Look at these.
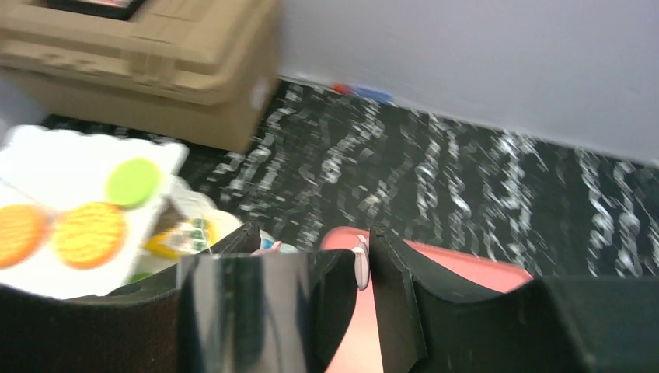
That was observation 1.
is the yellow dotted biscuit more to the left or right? left
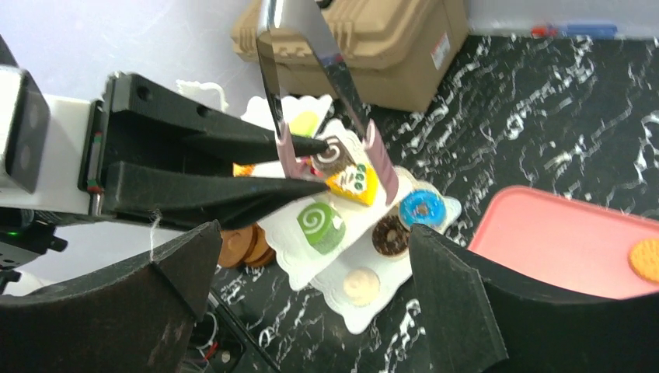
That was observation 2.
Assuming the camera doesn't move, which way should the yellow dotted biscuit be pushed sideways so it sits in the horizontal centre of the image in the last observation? left
